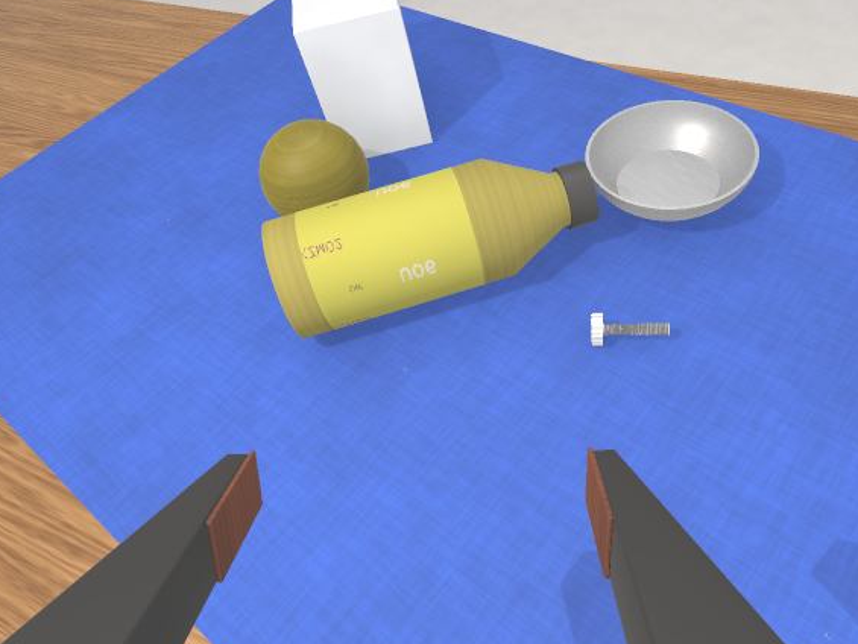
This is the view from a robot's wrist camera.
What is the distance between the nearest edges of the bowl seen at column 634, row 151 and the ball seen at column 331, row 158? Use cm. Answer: 11 centimetres
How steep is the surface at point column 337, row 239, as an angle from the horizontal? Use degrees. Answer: 25 deg
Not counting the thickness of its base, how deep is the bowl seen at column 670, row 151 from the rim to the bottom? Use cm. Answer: 2 centimetres
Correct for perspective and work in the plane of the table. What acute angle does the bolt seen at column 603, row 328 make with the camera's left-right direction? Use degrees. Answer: 9 deg
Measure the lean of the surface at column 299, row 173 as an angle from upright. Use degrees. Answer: 40 deg
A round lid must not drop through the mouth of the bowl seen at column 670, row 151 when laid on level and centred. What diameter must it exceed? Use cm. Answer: 8 centimetres
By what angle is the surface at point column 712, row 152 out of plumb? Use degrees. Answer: 50 deg
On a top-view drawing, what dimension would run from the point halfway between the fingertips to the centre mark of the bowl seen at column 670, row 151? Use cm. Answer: 23 centimetres
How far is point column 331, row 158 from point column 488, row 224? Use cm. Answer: 10 centimetres
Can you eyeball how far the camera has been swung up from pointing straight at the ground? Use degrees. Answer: 40 deg
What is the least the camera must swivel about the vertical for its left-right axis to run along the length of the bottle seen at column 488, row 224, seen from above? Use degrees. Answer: 12 deg
